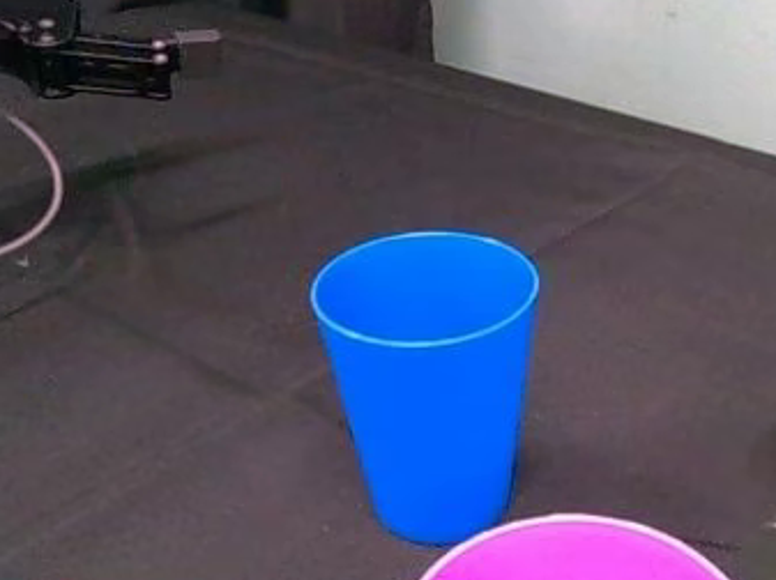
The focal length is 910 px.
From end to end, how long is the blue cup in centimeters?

around 10 centimeters

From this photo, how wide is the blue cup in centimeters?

around 5 centimeters

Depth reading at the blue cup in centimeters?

around 29 centimeters

